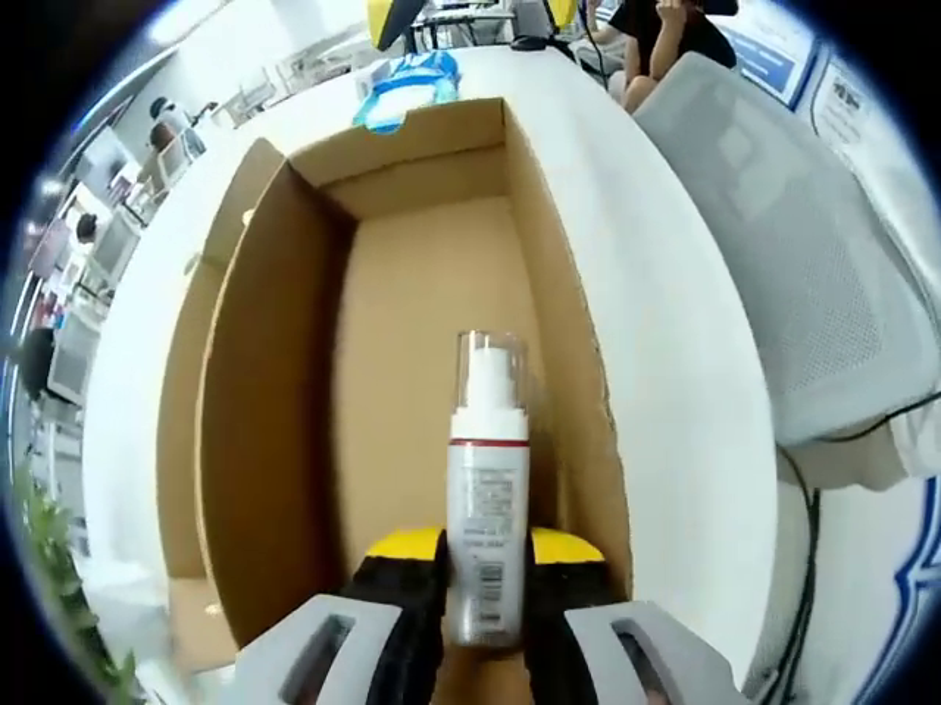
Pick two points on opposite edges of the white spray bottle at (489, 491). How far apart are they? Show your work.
Actual span ≈ 2.6 cm
Edge pixels: (448, 490), (529, 492)
Span in the image = √((529 - 448)² + (492 - 490)²) = 81 px
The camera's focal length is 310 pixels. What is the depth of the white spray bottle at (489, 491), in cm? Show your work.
Distance from the camera = focal length × actual span / span in the image = 310 × 2.6 / 81 = 10.0 cm
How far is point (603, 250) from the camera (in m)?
0.201
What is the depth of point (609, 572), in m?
0.080
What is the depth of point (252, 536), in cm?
10.3
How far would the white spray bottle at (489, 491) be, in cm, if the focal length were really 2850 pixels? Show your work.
Distance from the camera = focal length × actual span / span in the image = 2850 × 2.6 / 81 = 91.5 cm
